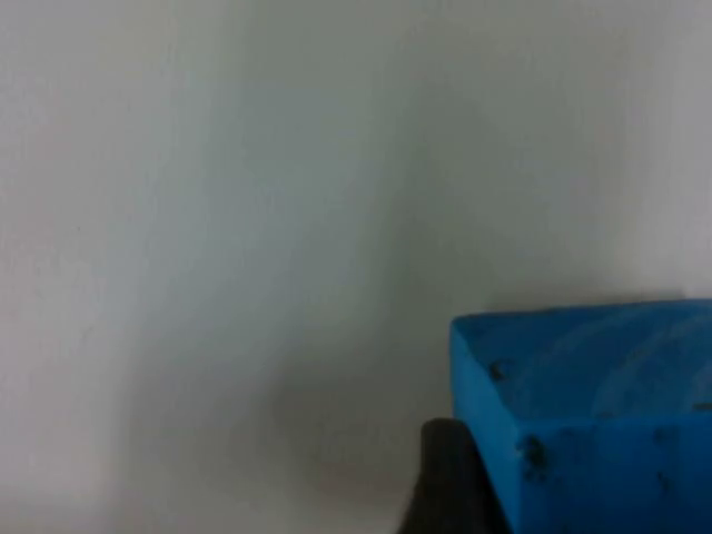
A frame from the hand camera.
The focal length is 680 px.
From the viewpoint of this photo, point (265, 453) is 0.14 metres away.
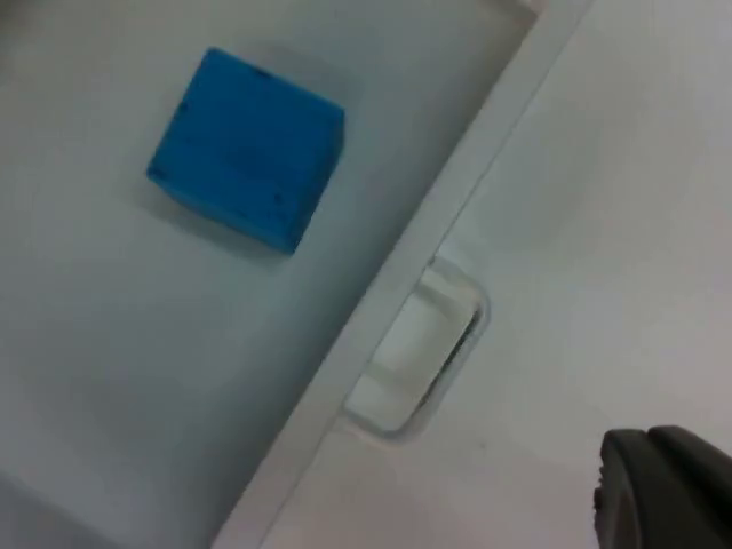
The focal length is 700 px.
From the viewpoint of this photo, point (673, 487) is 0.12 metres away.
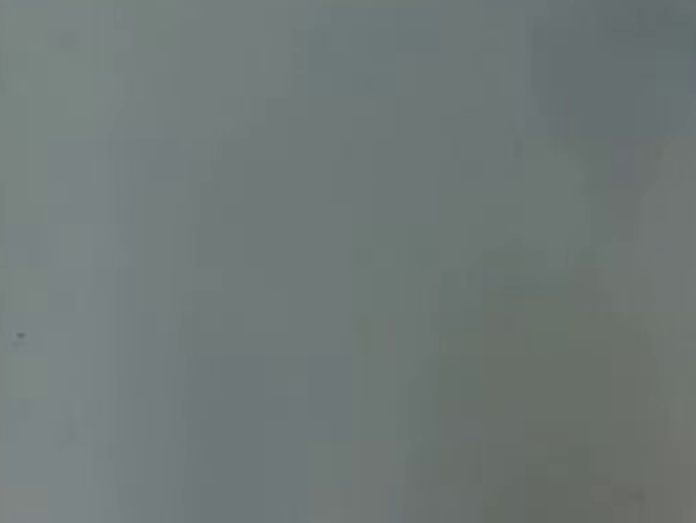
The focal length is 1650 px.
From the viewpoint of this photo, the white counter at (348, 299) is 0.38 metres away.
